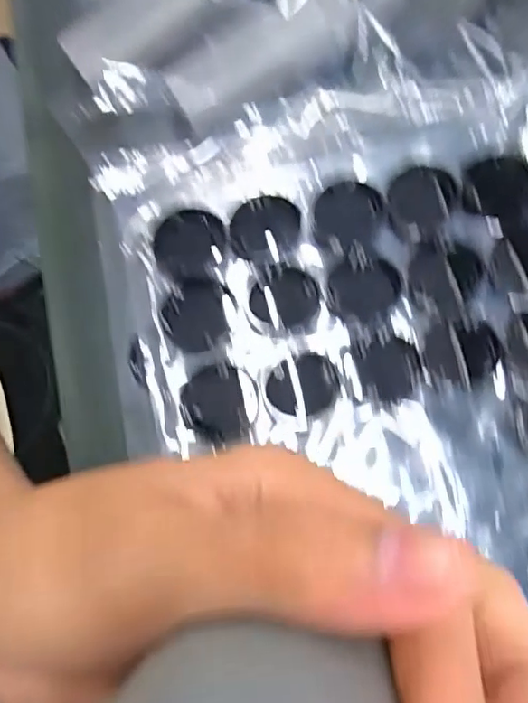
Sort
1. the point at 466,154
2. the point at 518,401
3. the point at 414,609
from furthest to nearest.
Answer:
the point at 466,154, the point at 518,401, the point at 414,609

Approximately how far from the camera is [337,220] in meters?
0.232

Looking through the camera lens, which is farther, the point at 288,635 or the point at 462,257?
the point at 462,257

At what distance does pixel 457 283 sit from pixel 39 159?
21.3 centimetres

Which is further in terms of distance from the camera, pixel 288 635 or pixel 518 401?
pixel 518 401

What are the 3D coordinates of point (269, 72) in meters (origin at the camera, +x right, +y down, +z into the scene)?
(0.003, -0.125, 0.252)

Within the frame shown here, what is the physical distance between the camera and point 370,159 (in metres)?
0.238

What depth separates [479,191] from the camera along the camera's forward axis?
0.236 metres

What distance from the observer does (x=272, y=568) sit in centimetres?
9.3

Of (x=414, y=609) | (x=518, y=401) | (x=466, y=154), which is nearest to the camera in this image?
(x=414, y=609)

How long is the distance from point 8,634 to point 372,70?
0.776 ft

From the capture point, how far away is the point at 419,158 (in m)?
0.237

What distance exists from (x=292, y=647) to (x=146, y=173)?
20.7 cm

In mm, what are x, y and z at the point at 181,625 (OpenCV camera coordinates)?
(-14, 46, 95)

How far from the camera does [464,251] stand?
0.756 feet

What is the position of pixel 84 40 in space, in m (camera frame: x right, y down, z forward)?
(-0.082, -0.142, 0.257)

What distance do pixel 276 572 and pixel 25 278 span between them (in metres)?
0.756

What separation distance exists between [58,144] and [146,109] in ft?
0.196

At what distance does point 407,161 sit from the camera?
237mm

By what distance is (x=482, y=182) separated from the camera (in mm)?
236

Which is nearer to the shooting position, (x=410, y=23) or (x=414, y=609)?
(x=414, y=609)

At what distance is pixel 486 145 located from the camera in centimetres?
24.0

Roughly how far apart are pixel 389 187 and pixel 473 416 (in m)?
0.099
